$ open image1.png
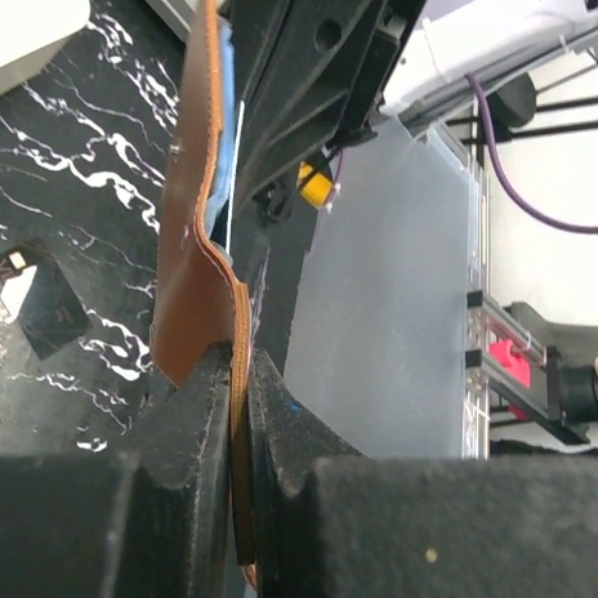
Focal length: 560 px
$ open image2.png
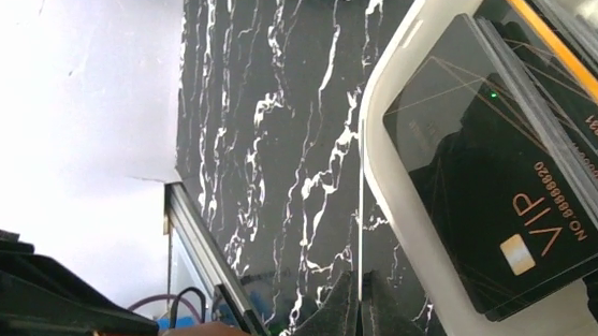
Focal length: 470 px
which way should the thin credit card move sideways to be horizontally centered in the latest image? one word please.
left

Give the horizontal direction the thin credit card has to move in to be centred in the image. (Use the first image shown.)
right

